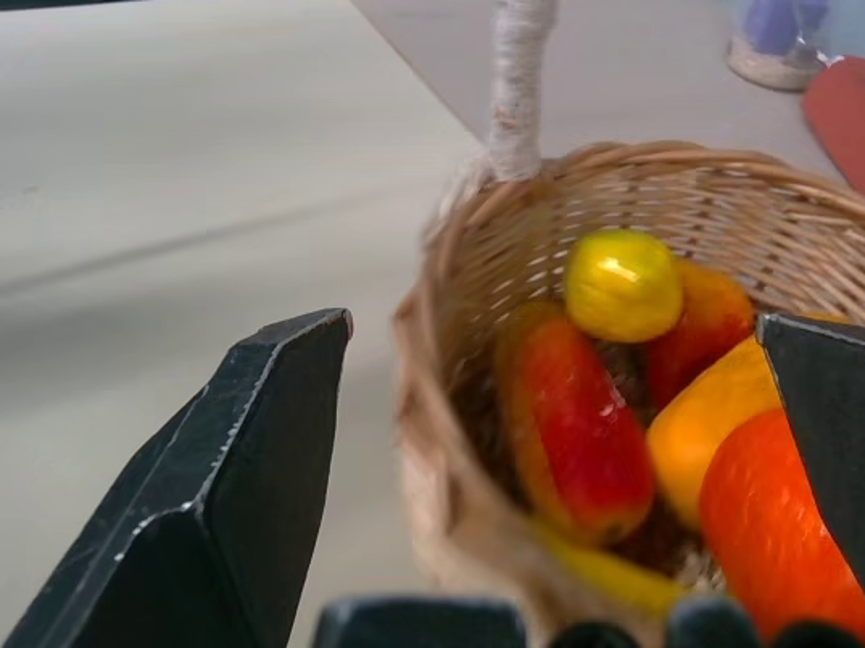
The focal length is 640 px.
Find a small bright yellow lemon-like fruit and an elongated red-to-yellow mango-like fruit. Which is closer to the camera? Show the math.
Small bright yellow lemon-like fruit: at (625, 284), depth ≈ 24.9 cm
Elongated red-to-yellow mango-like fruit: at (566, 423), depth ≈ 21.7 cm
Depths: 21.7 < 24.9
Answer: elongated red-to-yellow mango-like fruit
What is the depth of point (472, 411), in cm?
24.5
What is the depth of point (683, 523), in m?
0.22
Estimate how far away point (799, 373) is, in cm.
9.2
